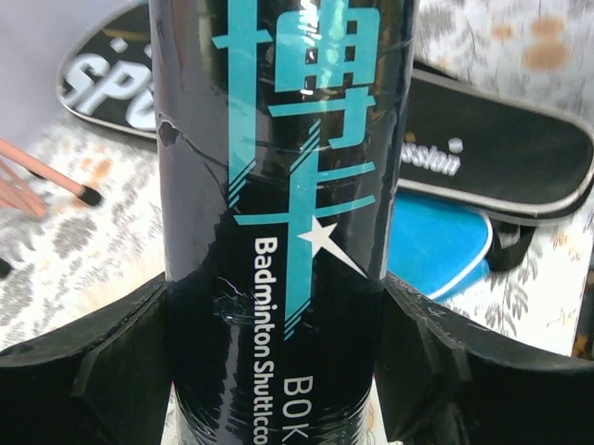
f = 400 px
Looking at the surface at 390,304 and the surface at 449,140, the one further back is the surface at 449,140.
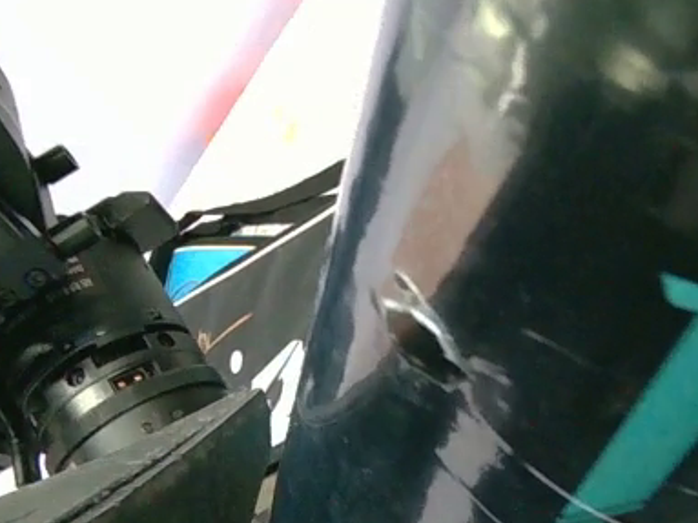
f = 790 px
Looking at the surface at 144,181 and the surface at 62,485, the one further back is the surface at 144,181.
